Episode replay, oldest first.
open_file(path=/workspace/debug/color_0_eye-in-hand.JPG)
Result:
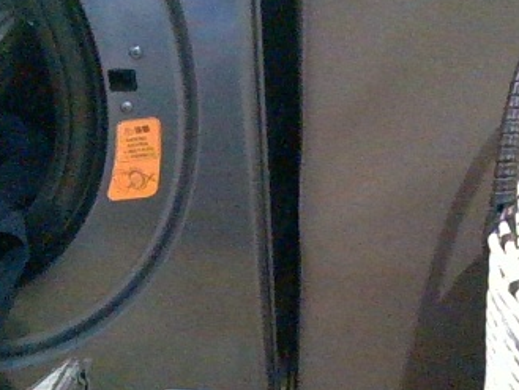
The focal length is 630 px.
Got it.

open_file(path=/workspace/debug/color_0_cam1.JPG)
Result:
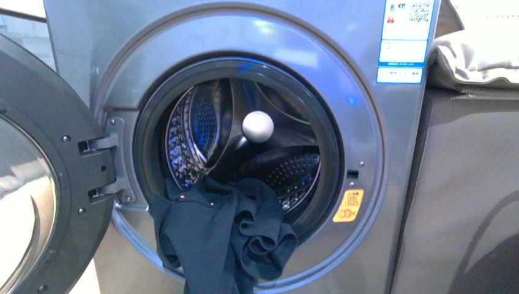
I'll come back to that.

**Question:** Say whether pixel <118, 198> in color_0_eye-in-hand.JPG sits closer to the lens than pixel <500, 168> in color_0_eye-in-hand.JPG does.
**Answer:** No.

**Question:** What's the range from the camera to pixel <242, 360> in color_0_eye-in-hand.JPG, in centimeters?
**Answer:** ~52.2 centimeters.

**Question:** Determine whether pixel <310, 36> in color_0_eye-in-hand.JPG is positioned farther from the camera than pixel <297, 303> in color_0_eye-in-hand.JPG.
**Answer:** No.

